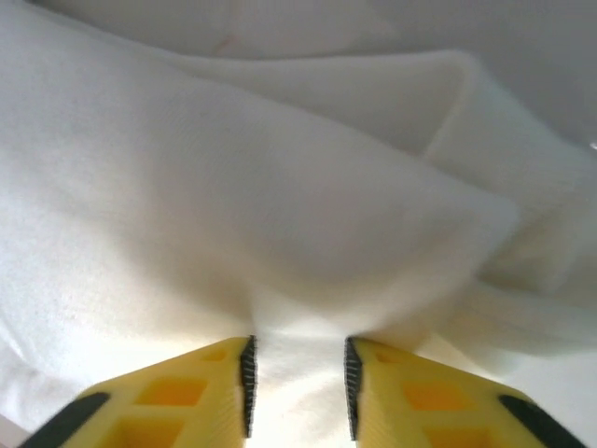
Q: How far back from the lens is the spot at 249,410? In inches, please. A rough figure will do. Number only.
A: 3
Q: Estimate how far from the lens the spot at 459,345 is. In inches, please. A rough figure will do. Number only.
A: 4
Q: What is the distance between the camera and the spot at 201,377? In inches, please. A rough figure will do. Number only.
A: 3
